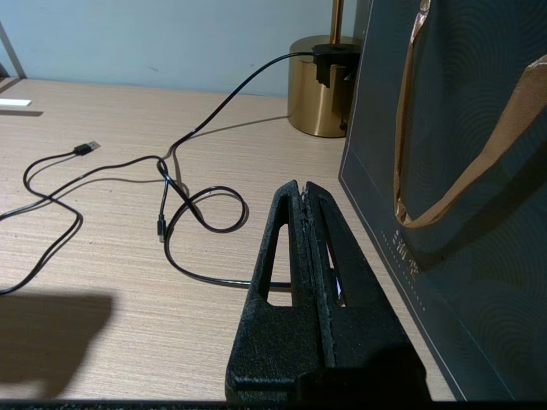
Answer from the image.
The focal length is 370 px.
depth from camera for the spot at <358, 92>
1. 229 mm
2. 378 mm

2. 378 mm

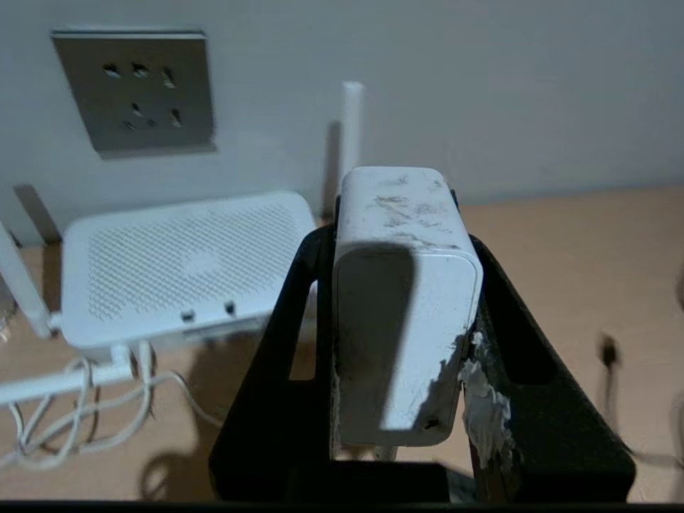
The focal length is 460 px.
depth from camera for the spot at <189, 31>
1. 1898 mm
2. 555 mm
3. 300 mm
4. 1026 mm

3. 300 mm

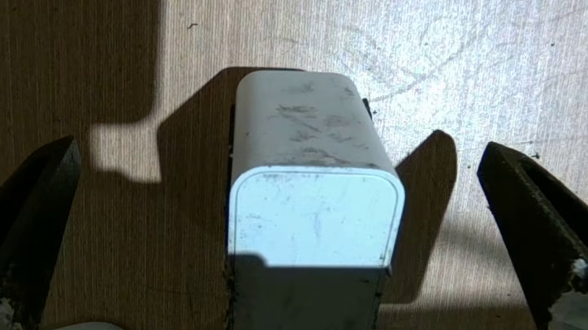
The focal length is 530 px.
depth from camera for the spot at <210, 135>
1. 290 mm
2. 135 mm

2. 135 mm

